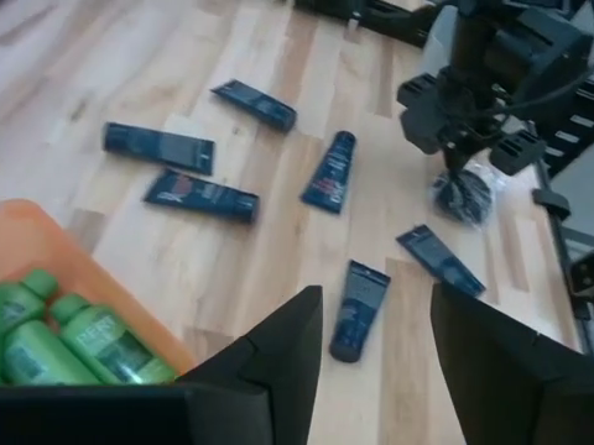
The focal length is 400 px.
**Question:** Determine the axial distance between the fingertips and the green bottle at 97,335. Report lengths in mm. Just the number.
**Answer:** 138

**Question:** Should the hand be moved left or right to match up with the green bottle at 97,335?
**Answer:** left

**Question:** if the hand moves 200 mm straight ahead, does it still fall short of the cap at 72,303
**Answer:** no

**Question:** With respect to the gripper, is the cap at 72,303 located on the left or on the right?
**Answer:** left

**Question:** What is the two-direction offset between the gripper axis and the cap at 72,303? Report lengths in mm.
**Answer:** left 206 and down 93

